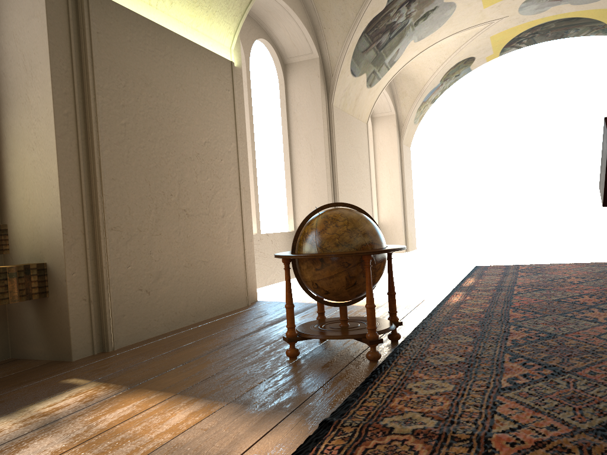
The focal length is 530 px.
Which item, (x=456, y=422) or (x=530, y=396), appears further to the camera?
(x=530, y=396)

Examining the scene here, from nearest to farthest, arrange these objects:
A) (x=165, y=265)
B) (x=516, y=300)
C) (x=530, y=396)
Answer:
1. (x=530, y=396)
2. (x=165, y=265)
3. (x=516, y=300)

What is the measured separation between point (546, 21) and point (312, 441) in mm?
18439

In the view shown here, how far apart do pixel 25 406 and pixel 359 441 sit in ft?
8.74

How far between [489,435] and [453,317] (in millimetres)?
3557

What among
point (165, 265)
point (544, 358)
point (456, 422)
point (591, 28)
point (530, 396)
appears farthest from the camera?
point (591, 28)

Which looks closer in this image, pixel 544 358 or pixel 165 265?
pixel 544 358

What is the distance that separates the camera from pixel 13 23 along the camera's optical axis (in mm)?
5510

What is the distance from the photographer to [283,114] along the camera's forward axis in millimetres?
12857

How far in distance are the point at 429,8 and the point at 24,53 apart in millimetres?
11077

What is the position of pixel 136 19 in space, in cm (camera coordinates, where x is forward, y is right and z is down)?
(645, -205, -268)

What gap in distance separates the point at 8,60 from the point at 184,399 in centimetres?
415

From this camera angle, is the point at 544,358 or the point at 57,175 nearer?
the point at 544,358

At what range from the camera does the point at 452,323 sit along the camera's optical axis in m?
5.96

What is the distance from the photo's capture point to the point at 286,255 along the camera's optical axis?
15.6 ft

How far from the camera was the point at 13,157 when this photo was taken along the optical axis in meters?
5.60

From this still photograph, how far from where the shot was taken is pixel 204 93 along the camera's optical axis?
7.74 meters

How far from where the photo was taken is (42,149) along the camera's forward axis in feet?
17.8

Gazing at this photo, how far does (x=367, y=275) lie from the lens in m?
4.59

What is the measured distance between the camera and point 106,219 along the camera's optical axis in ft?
19.0

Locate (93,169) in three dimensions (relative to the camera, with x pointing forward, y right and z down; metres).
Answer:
(5.72, -2.28, -0.75)

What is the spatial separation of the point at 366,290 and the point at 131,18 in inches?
175

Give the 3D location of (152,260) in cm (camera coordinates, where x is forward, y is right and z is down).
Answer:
(649, -186, 28)
